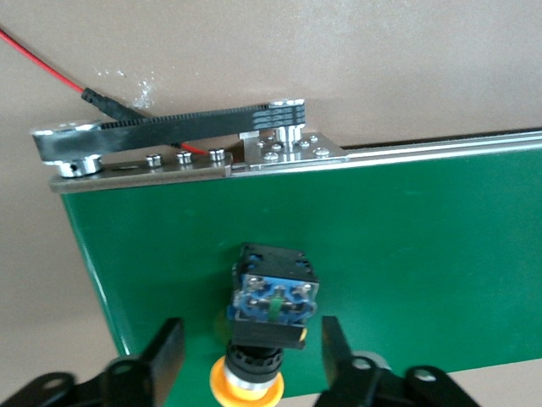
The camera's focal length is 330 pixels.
> Which of the two, the point at (212, 245) or the point at (414, 340), is further from the camera?
The point at (414, 340)
> Distance of the point at (88, 371) from camera < 41 centimeters? True or false?
True
> Tell me the distance from the camera to the point at (72, 95). (in centimeters)
18.8 centimeters
> I'm checking: the point at (13, 124) further than 31 centimeters from the camera? True or false?
False
> If you measured straight from the point at (392, 279) to the point at (347, 77) with a ruler, what would you get in centimeters?
12.3 centimeters
> How far does the point at (392, 279) lie from the point of view of this shot in centimeters?
17.9 centimeters
